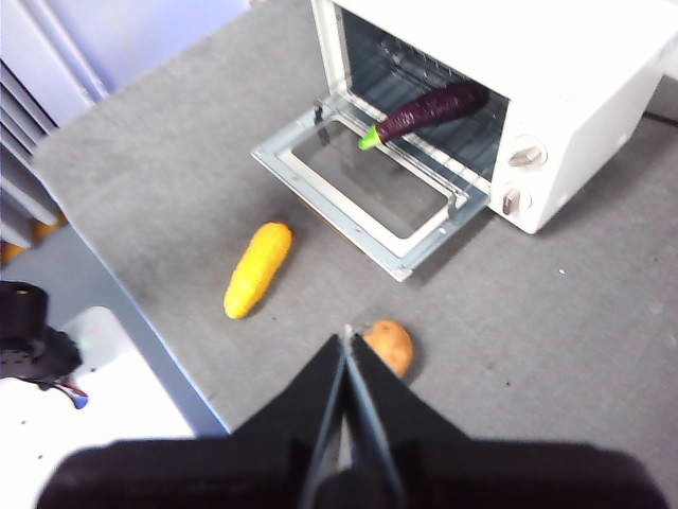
range to the surface at x=575, y=110: 0.43 meters.
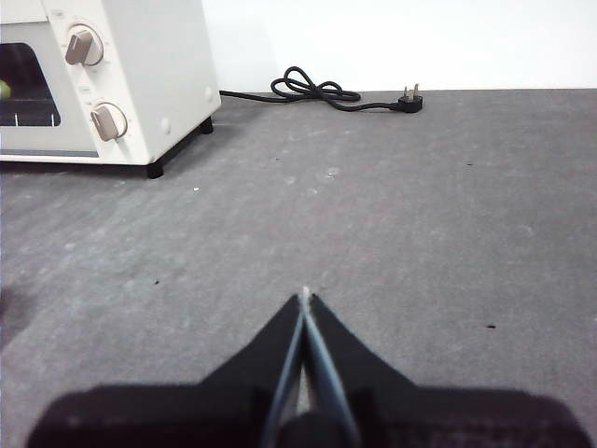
range to the surface at x=513, y=290: 0.30 meters.
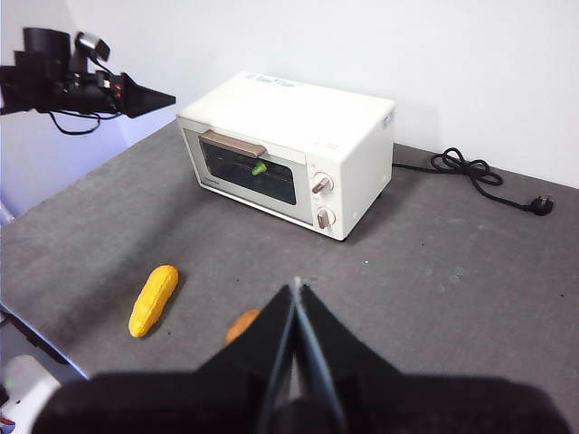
range to the surface at x=183, y=23: 1.10 meters.
